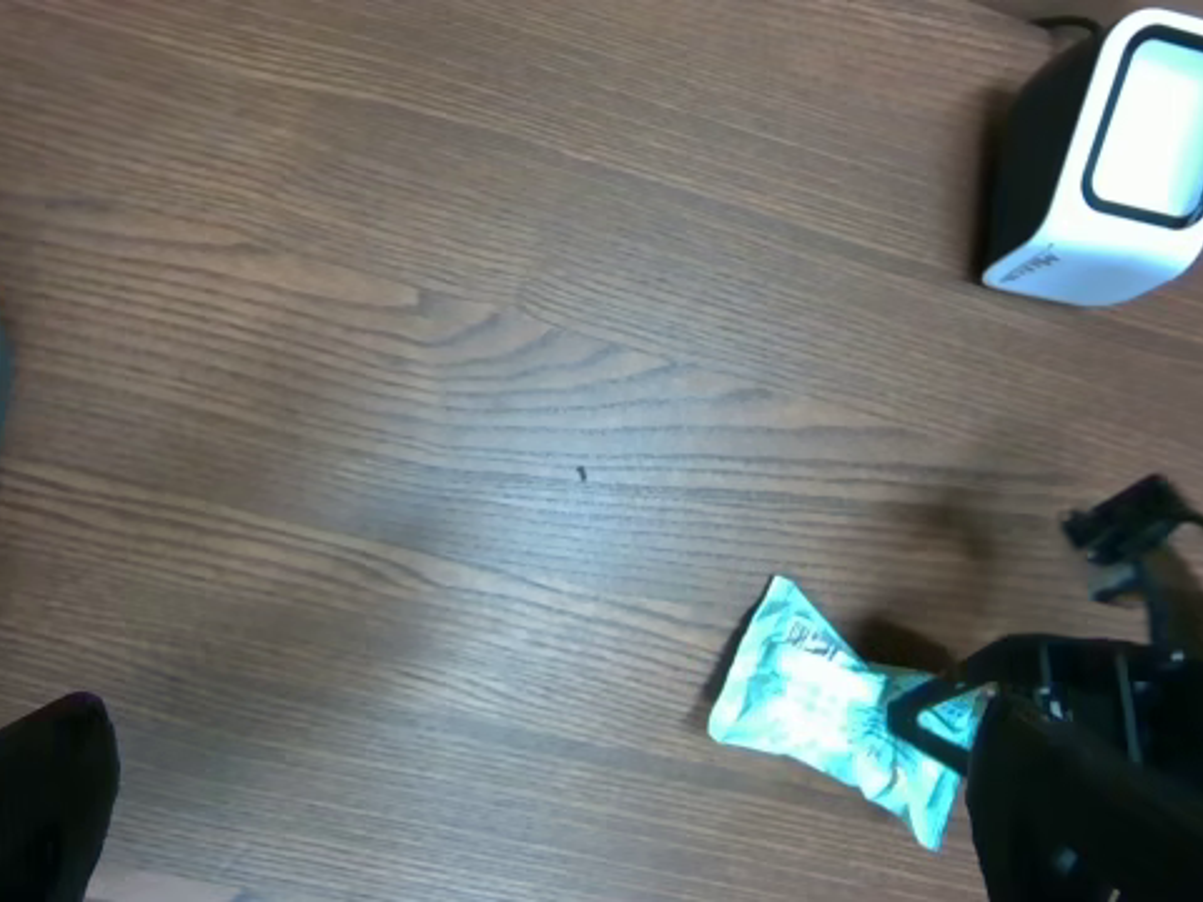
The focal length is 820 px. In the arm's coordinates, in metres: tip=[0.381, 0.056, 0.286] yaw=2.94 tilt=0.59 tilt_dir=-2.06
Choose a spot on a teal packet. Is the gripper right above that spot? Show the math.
Teal packet: pixel (803, 702)
Where the gripper would land: (409, 589)
Gap right in the picture ~ 0.189 m
Gap up in the picture ~ -0.052 m
Picture right, in the arm's axes = (cos(yaw), sin(yaw)) = (cos(2.94), sin(2.94)) = (-0.980, 0.200)
Picture up, in the arm's axes = (-sin(yaw), cos(yaw)) = (-0.200, -0.980)
Move = gap right * picture right + gap up * picture up = 0.189 * (-0.980, 0.200) + (-0.052) * (-0.200, -0.980) = (-0.175, 0.089) m
New position = tip + move = (0.381, 0.056) + (-0.175, 0.089) = (0.206, 0.145) m
Length of the move = sqrt((-0.175)**2 + 0.089**2) = 0.196 m
Lined up (within 0.02 m)? 0.196 >= 0.02, so no
